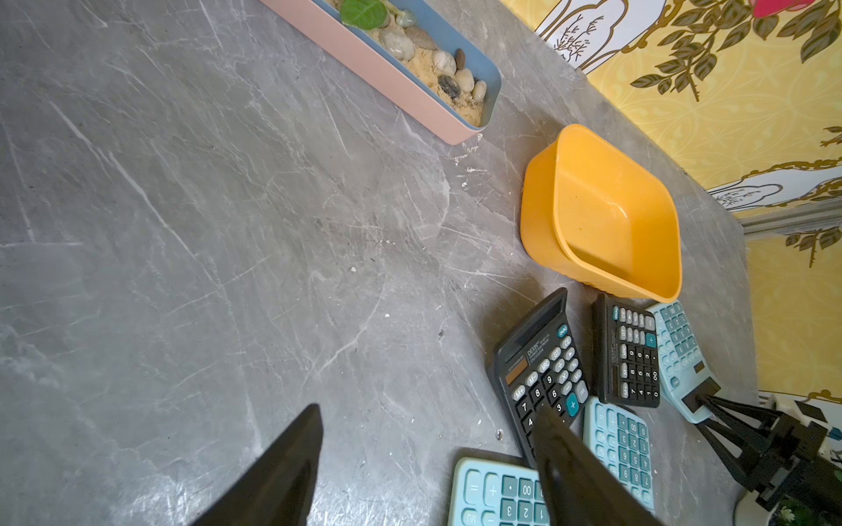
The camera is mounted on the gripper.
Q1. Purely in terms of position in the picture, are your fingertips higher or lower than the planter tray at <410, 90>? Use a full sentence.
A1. The fingertips are lower in the picture.

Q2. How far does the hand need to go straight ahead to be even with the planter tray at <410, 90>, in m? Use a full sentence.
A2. Only counting the approach direction, the planter tray at <410, 90> is forward of the fingertip plane by 0.258m.

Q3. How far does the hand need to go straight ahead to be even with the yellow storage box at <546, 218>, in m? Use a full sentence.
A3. Only counting the approach direction, the yellow storage box at <546, 218> is forward of the fingertip plane by 0.237m.

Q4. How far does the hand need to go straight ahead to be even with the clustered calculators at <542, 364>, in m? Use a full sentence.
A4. Only counting the approach direction, the clustered calculators at <542, 364> is forward of the fingertip plane by 0.166m.

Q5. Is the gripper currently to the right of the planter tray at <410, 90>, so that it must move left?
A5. yes

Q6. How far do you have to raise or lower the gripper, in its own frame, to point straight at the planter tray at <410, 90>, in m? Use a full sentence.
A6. For the arm to point straight at the planter tray at <410, 90>, its up/down shift in the tool frame is 0.093m up.

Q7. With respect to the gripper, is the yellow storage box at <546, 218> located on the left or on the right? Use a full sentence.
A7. To line up with the yellow storage box at <546, 218>, the gripper must shift right.

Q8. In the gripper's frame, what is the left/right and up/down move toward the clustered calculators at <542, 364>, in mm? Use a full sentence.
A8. To center the clustered calculators at <542, 364> on the tool axis, the gripper moves 125mm to the right and 148mm down.

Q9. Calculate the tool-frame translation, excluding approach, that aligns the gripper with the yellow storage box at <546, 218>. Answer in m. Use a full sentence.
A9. To line the gripper up with the yellow storage box at <546, 218> in its own frame, it should move 0.132m to the right and 0.022m down.

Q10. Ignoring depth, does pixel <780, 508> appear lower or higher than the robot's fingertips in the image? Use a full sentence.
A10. In the image, pixel <780, 508> appears lower than the robot's fingertips.

